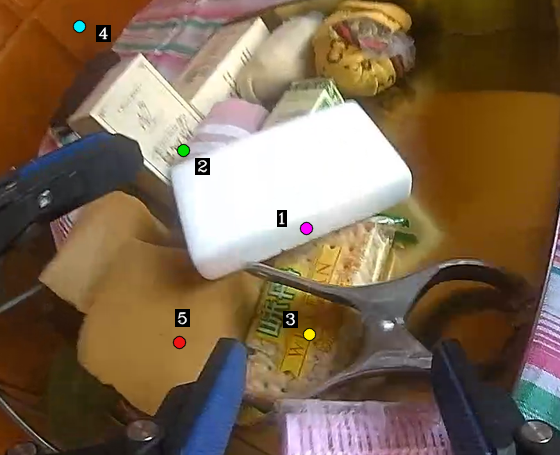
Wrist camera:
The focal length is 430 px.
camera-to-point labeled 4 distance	78 cm
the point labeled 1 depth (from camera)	17 cm
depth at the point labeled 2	25 cm
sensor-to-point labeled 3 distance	17 cm
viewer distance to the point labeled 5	18 cm
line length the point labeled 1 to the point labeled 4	87 cm
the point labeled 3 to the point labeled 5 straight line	6 cm
